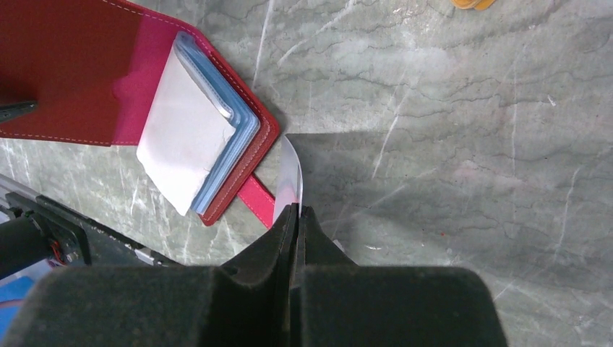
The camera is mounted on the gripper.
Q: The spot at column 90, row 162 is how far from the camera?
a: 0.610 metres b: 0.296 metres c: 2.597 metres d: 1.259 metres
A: b: 0.296 metres
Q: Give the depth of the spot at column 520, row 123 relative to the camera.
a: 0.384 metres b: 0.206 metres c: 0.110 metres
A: c: 0.110 metres
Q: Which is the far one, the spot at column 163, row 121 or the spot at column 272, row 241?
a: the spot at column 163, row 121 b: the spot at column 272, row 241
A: a: the spot at column 163, row 121
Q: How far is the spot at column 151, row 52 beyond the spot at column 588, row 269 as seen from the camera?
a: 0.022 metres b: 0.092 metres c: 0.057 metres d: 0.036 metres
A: c: 0.057 metres
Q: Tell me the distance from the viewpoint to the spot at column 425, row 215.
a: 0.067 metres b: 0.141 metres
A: b: 0.141 metres
